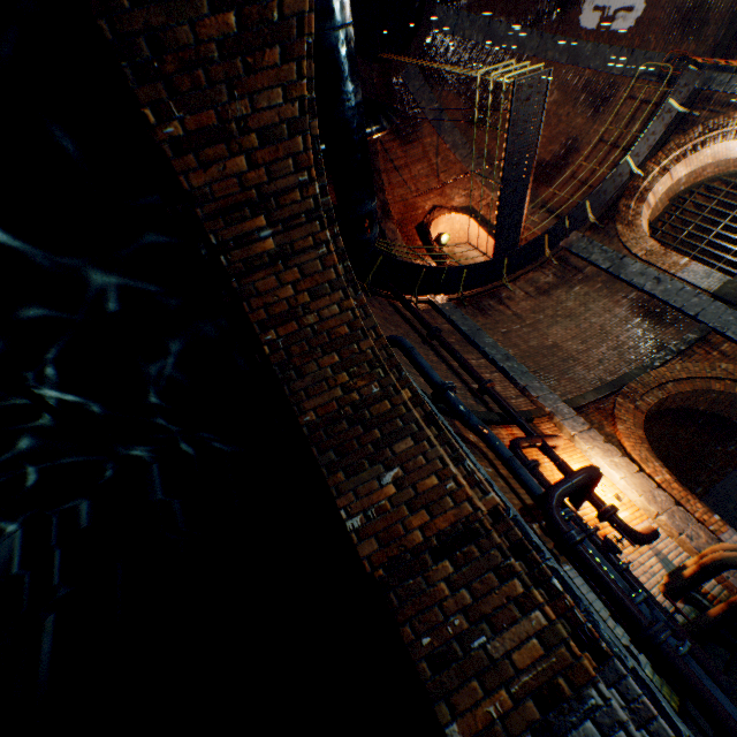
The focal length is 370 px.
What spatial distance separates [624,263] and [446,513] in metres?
12.2

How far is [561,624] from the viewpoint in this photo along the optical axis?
2.31 m

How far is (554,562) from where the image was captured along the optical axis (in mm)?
3033

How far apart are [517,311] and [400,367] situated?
9.75 metres

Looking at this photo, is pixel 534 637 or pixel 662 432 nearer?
pixel 534 637

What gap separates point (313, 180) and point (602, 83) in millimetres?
15934

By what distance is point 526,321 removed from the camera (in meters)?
11.3

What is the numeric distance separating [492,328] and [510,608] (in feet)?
31.6

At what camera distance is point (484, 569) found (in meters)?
2.32

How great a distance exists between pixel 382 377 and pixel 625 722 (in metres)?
2.29

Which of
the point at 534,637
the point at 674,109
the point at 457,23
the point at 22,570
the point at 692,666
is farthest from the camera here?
the point at 457,23

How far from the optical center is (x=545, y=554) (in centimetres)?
300

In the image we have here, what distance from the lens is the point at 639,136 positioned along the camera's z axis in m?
11.1

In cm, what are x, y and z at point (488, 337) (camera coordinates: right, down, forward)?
(334, -85, 1024)

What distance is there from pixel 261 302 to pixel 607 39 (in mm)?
16624

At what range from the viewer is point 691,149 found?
36.3 ft

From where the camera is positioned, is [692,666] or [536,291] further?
[536,291]

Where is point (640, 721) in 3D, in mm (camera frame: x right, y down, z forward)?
(1466, 1900, 1983)

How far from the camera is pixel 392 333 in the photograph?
838 centimetres

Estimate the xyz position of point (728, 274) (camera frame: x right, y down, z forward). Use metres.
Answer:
(16.86, -4.40, 17.27)

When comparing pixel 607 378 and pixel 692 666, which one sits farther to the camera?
pixel 607 378

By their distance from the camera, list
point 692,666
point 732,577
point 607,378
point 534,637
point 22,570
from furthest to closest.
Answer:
1. point 607,378
2. point 732,577
3. point 692,666
4. point 22,570
5. point 534,637

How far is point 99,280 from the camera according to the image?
2.48 meters
